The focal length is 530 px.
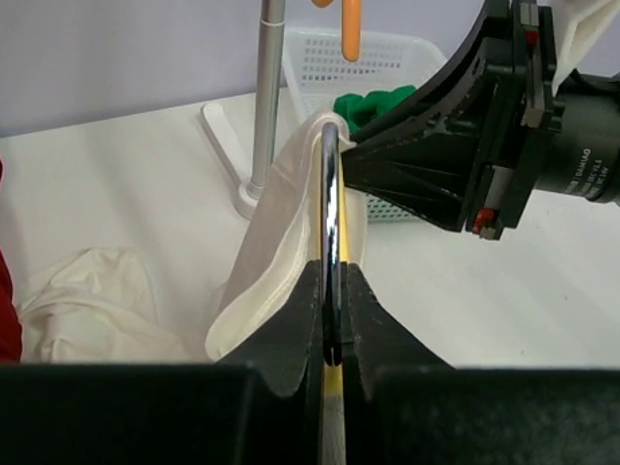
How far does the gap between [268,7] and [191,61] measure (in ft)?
1.000

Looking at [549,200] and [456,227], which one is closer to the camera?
[456,227]

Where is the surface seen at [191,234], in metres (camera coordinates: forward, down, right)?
(0.621, 0.002, -0.137)

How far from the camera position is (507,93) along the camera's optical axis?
198mm

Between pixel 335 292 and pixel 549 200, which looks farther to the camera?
pixel 549 200

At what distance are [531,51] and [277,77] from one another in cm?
34.9

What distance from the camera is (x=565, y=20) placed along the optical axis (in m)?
0.190

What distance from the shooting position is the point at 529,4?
217 mm

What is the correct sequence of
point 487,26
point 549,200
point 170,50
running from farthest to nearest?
1. point 549,200
2. point 170,50
3. point 487,26

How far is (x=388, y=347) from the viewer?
8.6cm

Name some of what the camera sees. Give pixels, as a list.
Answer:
- shirt (276, 217)

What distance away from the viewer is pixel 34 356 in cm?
46.4

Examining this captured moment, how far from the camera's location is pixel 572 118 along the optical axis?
0.213 metres

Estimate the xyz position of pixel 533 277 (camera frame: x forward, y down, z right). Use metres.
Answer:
(0.665, 0.059, 0.290)

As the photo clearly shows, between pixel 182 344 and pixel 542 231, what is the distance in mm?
509

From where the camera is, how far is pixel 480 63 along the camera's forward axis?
0.203 m

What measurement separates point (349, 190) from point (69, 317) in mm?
307

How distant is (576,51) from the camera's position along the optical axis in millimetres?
195
